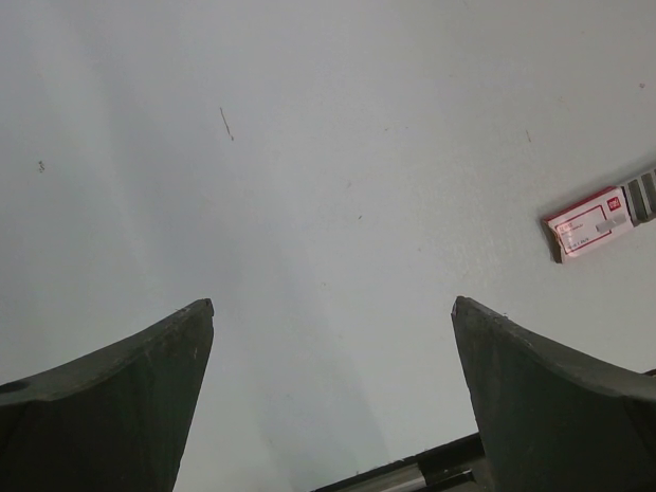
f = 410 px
Q: distance between point (76, 368) and point (336, 296)?
A. 168 millimeters
B. 254 millimeters
B.
Distance, point (309, 450) to point (414, 126)?
A. 279 millimeters
B. 131 millimeters
C. 191 millimeters
D. 407 millimeters
A.
Need the closer of point (76, 368) and point (546, 201) to the camera.
A. point (76, 368)
B. point (546, 201)
A.
Give the depth of point (309, 450) relative to the camera.
A. 177 millimeters
B. 349 millimeters
C. 686 millimeters
D. 1351 millimeters
B.
Depth reading at point (414, 126)?
A. 164 millimeters
B. 229 millimeters
C. 321 millimeters
C.
Estimate the camera's range to point (336, 296).
A. 596 millimeters
B. 333 millimeters
C. 186 millimeters
B.
Depth reading at point (93, 210)?
A. 1998 millimeters
B. 573 millimeters
C. 307 millimeters
D. 1070 millimeters
C.
